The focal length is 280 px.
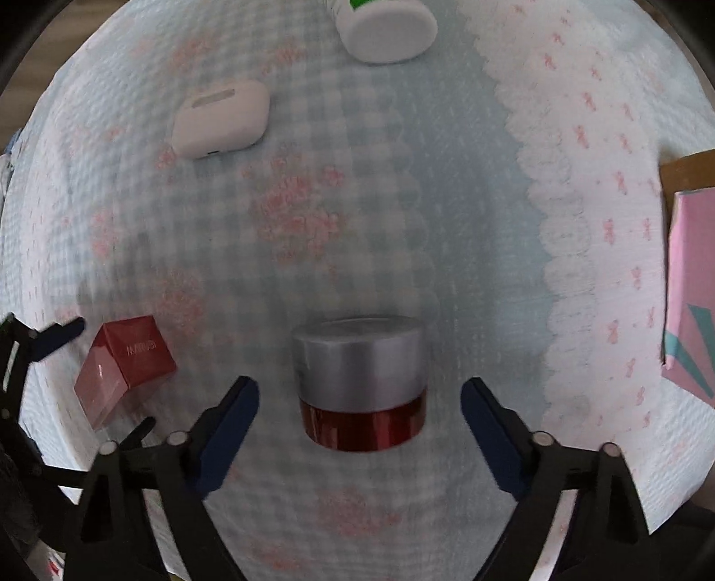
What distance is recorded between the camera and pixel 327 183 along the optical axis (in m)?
0.111

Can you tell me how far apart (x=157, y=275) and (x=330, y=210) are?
0.101 metres

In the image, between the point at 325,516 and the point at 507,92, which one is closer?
the point at 507,92

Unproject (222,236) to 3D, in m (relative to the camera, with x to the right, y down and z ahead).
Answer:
(-0.062, -0.026, 0.117)

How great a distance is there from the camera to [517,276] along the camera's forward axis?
0.106 meters

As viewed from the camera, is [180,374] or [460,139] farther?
[180,374]

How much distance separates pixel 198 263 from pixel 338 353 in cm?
8.8

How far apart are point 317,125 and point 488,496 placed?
0.214 metres

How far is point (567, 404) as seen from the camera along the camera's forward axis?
0.106 metres

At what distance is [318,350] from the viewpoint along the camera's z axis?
81 mm

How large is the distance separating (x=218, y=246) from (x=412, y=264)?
8.8cm

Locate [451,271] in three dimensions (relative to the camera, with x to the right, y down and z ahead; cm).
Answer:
(3.8, -0.8, 10.9)

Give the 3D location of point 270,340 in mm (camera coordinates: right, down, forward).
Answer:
(-39, 22, 118)

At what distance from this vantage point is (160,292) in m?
0.123

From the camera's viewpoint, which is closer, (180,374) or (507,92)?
(507,92)

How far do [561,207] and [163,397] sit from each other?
23.9 cm

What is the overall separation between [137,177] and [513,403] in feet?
0.801

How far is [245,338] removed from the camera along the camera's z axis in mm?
119

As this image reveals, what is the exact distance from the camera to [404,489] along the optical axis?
0.384 ft

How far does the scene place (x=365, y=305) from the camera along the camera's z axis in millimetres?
113

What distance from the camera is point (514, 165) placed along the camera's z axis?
102 millimetres
